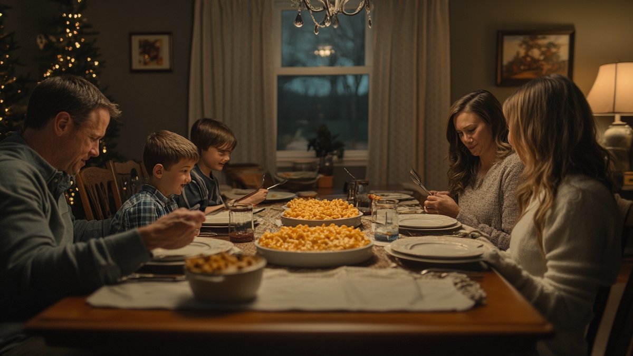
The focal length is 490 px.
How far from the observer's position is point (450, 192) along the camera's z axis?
2.38m

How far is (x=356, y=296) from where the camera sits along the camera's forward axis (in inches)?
37.6

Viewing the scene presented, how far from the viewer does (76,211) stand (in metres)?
3.80

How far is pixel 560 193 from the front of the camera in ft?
4.02

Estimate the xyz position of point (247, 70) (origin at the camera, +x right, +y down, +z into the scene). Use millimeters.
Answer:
(-650, -1003, 4605)

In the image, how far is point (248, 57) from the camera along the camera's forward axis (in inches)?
181

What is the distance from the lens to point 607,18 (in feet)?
14.6

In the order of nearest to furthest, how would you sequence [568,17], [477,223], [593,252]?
1. [593,252]
2. [477,223]
3. [568,17]

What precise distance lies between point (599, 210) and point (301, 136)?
153 inches

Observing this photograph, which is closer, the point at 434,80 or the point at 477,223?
the point at 477,223

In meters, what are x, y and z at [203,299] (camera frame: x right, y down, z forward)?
(-0.21, 0.23, 0.93)

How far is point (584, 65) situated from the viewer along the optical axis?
4461mm

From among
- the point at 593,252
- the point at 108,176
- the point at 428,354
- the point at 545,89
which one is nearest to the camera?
the point at 428,354

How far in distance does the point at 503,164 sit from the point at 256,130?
296 cm

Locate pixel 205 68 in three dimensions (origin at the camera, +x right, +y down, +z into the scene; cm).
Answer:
(-103, -102, 459)

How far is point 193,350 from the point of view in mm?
824

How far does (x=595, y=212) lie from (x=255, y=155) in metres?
3.71

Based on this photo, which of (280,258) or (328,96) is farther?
(328,96)

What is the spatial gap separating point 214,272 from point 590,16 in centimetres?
472

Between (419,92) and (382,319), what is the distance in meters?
3.86

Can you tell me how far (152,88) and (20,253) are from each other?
4.02 m

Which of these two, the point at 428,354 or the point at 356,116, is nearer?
the point at 428,354

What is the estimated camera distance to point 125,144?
4.85 metres
